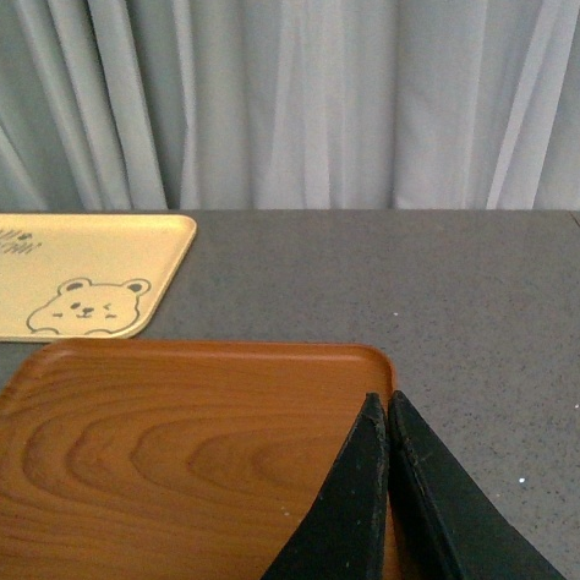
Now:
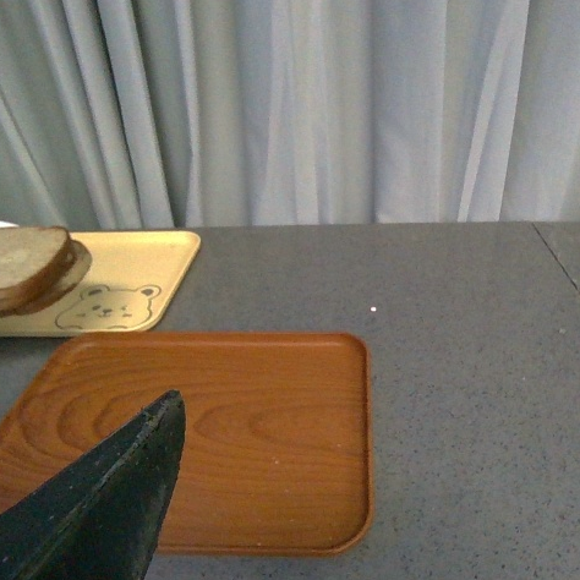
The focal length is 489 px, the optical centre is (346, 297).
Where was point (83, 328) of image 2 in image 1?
[60, 332]
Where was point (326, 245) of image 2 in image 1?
[339, 234]
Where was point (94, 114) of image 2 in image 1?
[74, 78]
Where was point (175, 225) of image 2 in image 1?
[168, 207]
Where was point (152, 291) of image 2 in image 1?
[140, 287]
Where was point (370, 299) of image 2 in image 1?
[391, 301]
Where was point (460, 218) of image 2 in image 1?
[489, 205]
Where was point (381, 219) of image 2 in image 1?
[400, 204]
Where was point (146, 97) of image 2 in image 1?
[133, 59]
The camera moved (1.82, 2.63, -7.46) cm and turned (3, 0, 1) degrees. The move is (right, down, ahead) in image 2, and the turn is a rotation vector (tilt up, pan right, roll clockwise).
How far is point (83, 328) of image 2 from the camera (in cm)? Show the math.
In image 1: (60, 332)
Lens distortion: small
Corrected for the turn = (60, 332) rotated by (-3, 0, -1) degrees = (59, 363)
Shift in y = 363 - 328 = 35 px
Pixels from centre = 363 - 297 = 66 px
Depth = (focal length * move down - pixels from centre * move ahead) / shift = (489 * 2.63 - 66 * (-7.46)) / 35 = (1286.07 - (-492.36)) / 35 = 1778.43 / 35 = 50.8 cm
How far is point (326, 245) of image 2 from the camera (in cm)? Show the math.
In image 1: (339, 234)
Lens distortion: small
Corrected for the turn = (339, 234) rotated by (-3, 0, -1) degrees = (338, 260)
Shift in y = 260 - 245 = 15 px
Pixels from centre = 260 - 297 = -37 px
Depth = (focal length * move down - pixels from centre * move ahead) / shift = (489 * 2.63 - (-37) * (-7.46)) / 15 = (1286.07 - 276.02) / 15 = 1010.05 / 15 = 67.3 cm
